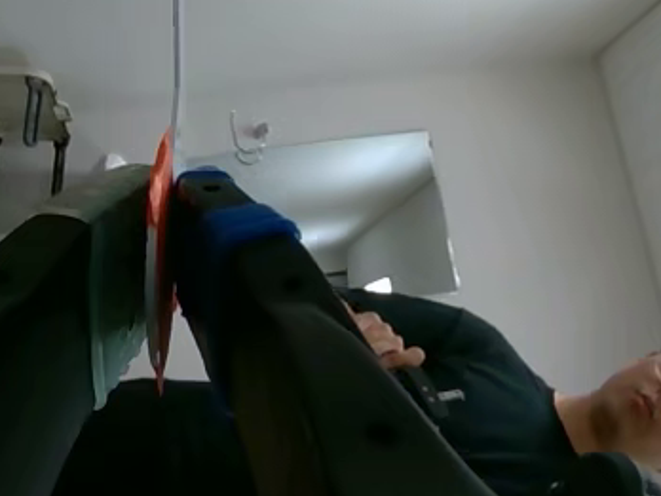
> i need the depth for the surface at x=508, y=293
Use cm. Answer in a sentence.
The z-distance from the camera to the surface at x=508, y=293 is 277.1 cm.
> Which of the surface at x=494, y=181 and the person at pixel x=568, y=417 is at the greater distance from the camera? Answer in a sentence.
Of the two, the surface at x=494, y=181 and the person at pixel x=568, y=417, the farther is the surface at x=494, y=181.
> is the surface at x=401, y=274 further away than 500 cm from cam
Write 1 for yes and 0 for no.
0
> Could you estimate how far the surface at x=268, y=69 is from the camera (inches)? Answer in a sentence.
In this image, the depth of the surface at x=268, y=69 is roughly 100.1 in.
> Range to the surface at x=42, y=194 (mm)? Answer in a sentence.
The surface at x=42, y=194 lies at roughly 2614 mm from the camera.
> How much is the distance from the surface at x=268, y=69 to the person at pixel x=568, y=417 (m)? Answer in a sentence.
The 3D distance between the surface at x=268, y=69 and the person at pixel x=568, y=417 comes to 1.726 m.
